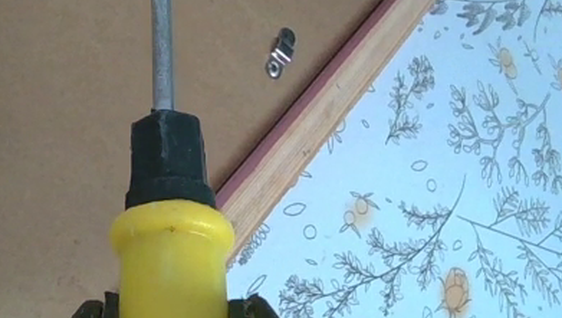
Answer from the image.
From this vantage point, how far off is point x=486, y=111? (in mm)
approximately 343 millimeters

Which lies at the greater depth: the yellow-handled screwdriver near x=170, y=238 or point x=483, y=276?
point x=483, y=276

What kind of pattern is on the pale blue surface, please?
Line-drawn leafy plant sprigs

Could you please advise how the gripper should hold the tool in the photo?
Grip it firmly around the thick handle and keep the metal shaft clear of other things.

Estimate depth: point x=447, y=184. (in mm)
approximately 313 millimeters

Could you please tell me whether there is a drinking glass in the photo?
No, there isn't.

